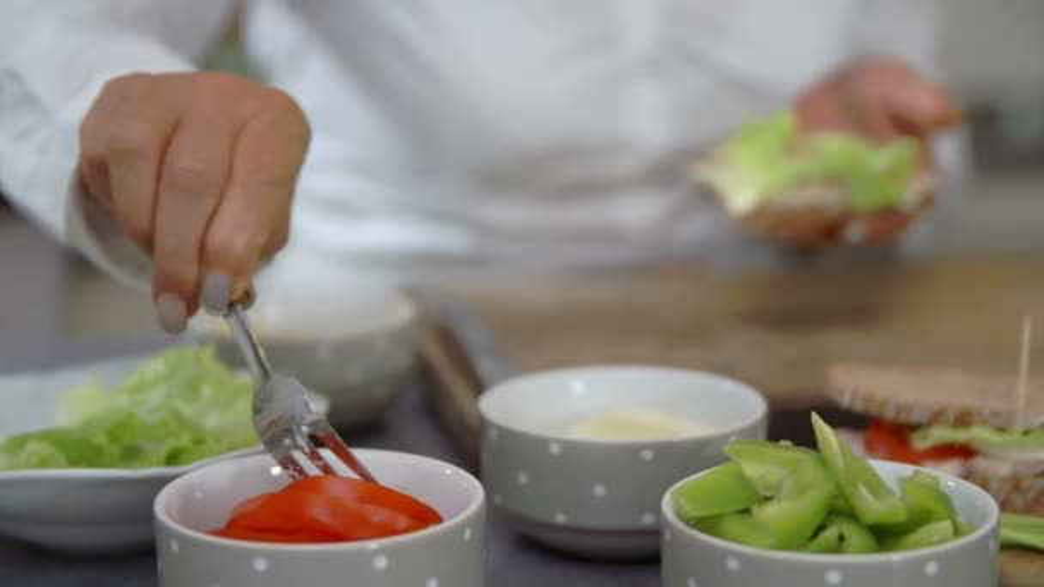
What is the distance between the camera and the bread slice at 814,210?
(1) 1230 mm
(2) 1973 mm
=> 1
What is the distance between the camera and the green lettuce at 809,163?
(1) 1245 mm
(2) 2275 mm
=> 1
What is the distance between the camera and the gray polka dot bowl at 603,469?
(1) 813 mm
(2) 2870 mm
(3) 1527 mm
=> 1
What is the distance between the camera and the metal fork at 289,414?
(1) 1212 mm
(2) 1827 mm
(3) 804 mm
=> 3
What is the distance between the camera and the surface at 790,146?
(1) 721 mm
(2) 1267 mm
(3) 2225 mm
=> 2
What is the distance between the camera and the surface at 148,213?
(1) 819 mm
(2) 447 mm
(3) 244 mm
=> 1
